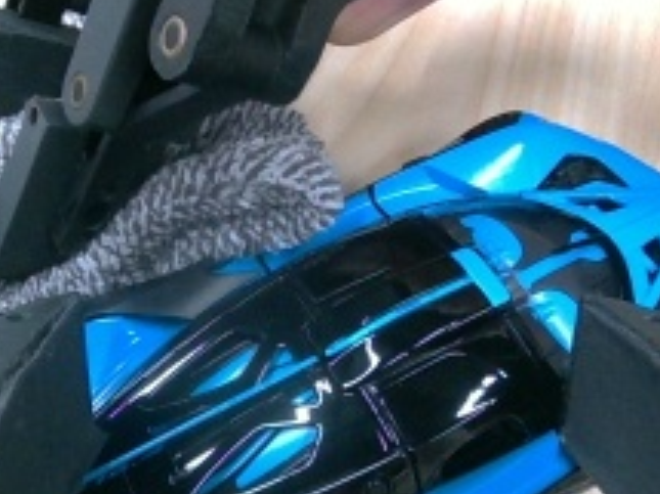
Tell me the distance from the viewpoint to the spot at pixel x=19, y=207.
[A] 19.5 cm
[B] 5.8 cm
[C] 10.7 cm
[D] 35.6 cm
[C]
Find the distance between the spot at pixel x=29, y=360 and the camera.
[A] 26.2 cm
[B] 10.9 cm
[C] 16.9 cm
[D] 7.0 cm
[D]
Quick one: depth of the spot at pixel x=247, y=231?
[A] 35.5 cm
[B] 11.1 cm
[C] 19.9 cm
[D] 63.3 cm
[B]
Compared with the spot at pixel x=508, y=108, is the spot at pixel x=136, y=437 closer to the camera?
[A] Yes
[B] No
[A]
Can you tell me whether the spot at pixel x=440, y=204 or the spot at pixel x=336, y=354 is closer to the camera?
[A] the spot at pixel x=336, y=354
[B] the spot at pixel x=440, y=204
[A]
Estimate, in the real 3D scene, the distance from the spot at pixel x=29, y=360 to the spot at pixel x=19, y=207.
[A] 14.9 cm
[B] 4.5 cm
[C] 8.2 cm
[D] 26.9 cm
[B]
